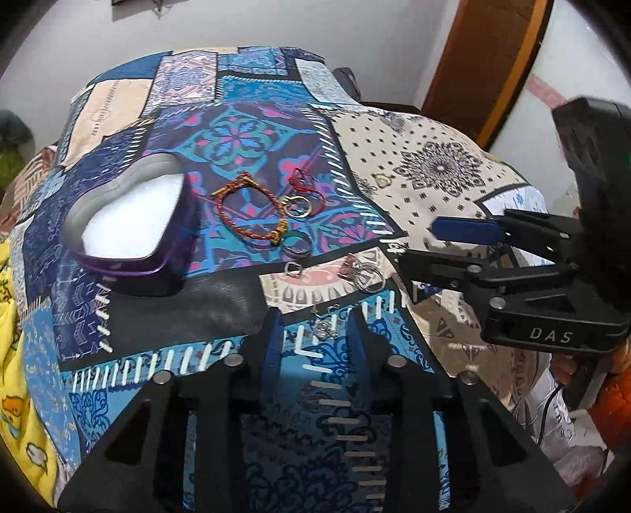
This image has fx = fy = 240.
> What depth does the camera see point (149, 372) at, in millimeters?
Close to 88 millimeters.
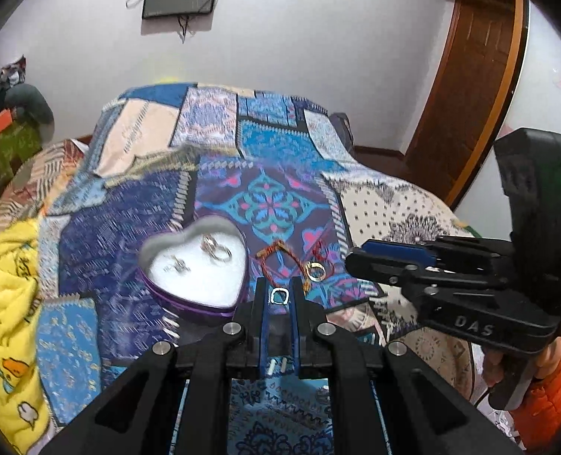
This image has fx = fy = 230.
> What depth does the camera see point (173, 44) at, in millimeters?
Close to 881 millimeters.
